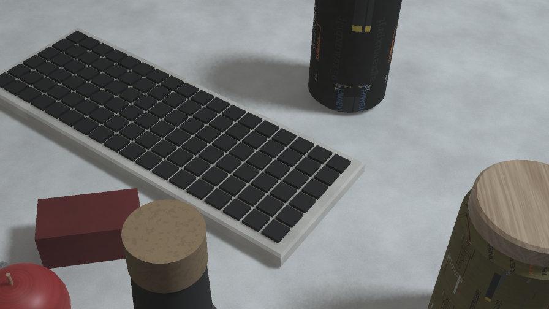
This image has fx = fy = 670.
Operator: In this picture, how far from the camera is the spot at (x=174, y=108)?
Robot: 63.1 centimeters.
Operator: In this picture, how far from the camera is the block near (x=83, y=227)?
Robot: 49.4 centimeters.
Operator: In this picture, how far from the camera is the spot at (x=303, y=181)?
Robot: 56.2 centimeters.
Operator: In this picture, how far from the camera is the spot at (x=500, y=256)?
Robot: 37.0 centimeters.
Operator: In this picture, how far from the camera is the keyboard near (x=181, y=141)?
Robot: 59.4 centimeters.
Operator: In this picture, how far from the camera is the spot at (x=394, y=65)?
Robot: 71.9 centimeters.
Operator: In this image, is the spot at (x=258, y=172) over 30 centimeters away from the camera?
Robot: Yes.
